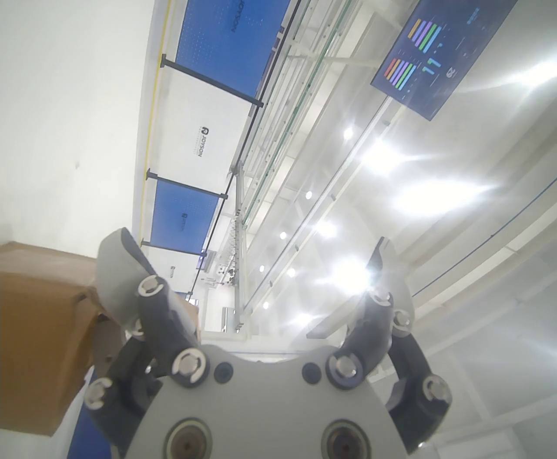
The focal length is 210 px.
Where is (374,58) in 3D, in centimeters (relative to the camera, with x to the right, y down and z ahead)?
(183.8, -303.8, 351.8)

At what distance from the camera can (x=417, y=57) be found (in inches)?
101.14

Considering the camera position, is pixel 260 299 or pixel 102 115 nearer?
pixel 102 115

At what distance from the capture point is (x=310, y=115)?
4.968 metres

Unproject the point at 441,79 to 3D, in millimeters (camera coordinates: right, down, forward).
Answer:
(2397, -2099, 2705)

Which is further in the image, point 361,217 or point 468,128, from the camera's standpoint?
point 361,217

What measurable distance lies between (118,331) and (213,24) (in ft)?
10.065

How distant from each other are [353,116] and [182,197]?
3.777m

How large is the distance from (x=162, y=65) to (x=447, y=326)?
20.824 ft

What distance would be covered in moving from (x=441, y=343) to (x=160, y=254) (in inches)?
227.77

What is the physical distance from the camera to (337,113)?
4529 mm

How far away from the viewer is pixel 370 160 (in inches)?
165.10

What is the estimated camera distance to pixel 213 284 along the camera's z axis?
23.015 ft

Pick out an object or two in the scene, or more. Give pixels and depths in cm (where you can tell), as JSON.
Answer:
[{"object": "carton", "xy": [38, 338]}, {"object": "hanging screen", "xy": [440, 57], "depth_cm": 253.6}]

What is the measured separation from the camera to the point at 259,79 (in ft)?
8.163

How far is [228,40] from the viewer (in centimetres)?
222.2

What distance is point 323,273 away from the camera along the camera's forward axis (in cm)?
578.1

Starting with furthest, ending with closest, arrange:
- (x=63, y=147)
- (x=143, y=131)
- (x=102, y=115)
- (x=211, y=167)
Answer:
(x=211, y=167) → (x=143, y=131) → (x=102, y=115) → (x=63, y=147)
